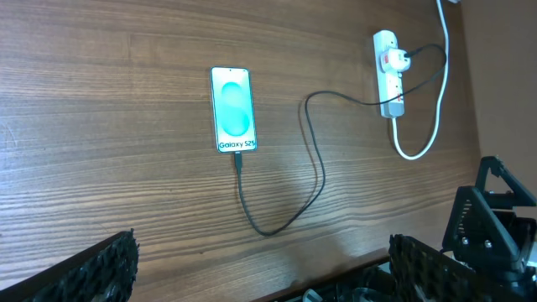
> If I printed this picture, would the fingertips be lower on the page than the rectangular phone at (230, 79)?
Yes.
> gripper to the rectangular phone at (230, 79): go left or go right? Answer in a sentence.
With respect to the fingers, the rectangular phone at (230, 79) is located on the left.
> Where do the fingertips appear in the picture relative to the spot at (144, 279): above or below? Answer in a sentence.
In the picture, the fingertips are above the spot at (144, 279).
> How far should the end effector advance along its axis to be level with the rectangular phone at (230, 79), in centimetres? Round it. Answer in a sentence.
For the fingertips to be even with the rectangular phone at (230, 79), the arm must advance 40 centimeters.
